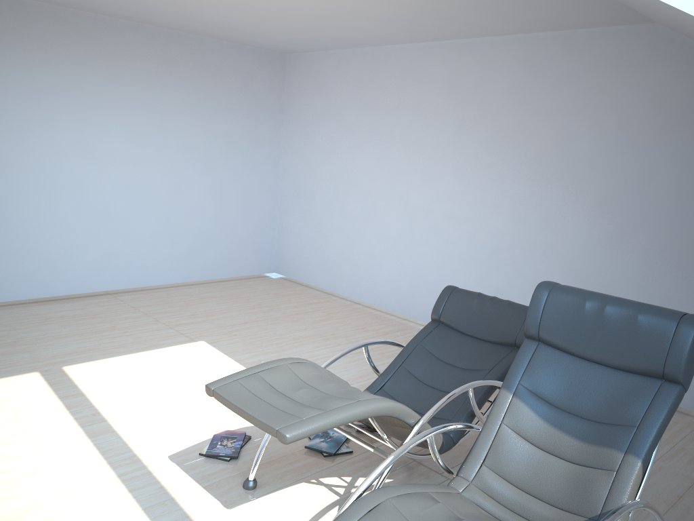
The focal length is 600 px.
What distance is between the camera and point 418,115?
632 cm

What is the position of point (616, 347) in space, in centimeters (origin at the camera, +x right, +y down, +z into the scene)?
(117, 38, 261)

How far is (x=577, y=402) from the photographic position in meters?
2.62

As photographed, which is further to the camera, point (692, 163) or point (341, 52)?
point (341, 52)

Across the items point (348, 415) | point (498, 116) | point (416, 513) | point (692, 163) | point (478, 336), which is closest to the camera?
point (416, 513)

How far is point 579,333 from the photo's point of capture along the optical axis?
2.73 meters

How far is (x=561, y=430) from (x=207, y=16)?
4959mm

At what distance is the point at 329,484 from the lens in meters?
3.29

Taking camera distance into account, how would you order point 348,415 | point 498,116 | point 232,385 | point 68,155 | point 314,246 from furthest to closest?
point 314,246, point 68,155, point 498,116, point 232,385, point 348,415

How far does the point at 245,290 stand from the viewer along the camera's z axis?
7.36 meters

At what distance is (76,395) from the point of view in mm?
4132

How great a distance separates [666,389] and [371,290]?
4.66 metres

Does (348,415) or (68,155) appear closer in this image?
(348,415)

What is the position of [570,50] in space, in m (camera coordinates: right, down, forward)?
(1.90, -1.78, 5.10)

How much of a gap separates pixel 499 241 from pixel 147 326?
3.44 m

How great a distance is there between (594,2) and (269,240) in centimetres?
508

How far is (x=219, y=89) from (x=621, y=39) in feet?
14.5

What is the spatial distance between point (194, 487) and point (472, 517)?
153cm

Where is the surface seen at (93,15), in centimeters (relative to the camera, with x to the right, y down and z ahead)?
(-255, -247, 606)

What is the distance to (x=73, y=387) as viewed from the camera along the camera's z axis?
426cm

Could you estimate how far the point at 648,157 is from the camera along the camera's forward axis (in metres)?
4.72

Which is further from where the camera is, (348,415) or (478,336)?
(478,336)

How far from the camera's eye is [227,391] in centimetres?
273
